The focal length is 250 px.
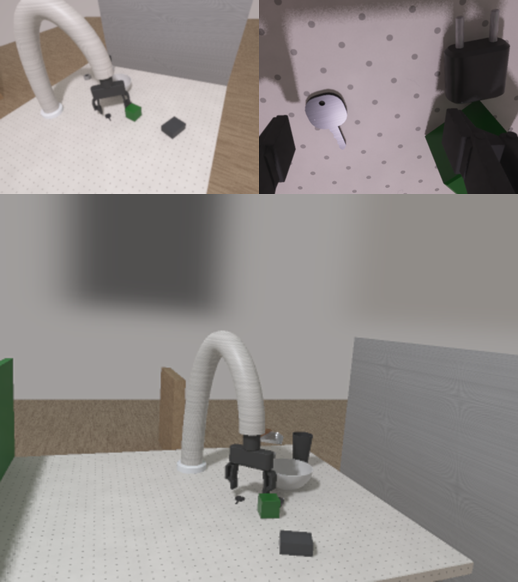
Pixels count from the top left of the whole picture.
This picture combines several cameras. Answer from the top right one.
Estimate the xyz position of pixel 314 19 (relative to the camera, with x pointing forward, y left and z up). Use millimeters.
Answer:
(133, 40, 43)

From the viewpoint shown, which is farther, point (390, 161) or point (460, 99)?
point (390, 161)

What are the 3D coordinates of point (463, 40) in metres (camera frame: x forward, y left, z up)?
(0.139, -0.041, 0.031)

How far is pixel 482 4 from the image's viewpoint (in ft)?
0.465

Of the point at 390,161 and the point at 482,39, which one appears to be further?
the point at 390,161

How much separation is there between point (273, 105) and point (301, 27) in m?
0.056

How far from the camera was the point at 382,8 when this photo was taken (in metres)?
0.135

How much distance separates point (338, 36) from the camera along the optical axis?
0.459 feet

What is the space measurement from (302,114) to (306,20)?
0.205 ft

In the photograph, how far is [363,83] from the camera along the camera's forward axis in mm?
157

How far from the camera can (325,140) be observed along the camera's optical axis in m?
0.176

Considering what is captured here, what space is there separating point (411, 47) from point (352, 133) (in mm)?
73

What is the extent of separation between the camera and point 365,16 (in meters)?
0.136

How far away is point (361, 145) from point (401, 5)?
4.02 inches

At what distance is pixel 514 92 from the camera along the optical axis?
0.176 m

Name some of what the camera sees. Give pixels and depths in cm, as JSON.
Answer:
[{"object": "plug", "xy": [476, 64], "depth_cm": 14.0}, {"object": "key", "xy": [328, 114], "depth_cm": 16.1}]

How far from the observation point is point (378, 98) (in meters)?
0.164
